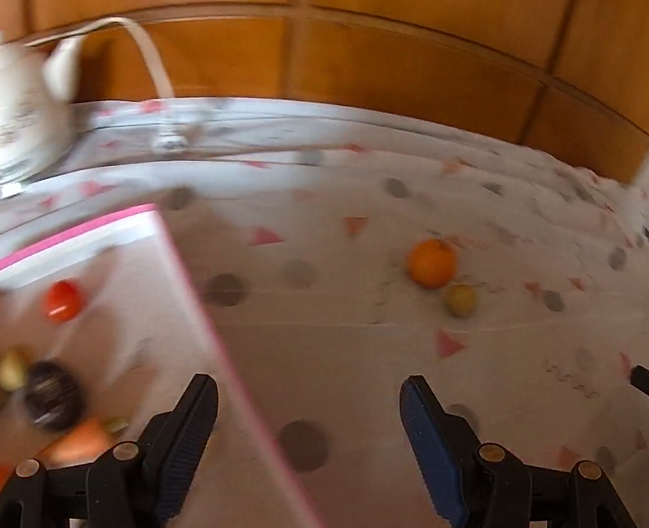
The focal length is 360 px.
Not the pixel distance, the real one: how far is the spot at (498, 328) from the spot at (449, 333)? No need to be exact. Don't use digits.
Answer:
Five centimetres
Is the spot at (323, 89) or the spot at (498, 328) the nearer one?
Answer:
The spot at (498, 328)
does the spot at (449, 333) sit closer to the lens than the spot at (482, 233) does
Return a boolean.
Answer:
True
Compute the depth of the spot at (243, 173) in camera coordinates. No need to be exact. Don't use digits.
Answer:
Thirty-two centimetres
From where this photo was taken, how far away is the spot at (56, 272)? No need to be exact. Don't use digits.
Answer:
Twenty-two centimetres
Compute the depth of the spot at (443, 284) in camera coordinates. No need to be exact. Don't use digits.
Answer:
Twenty-eight centimetres
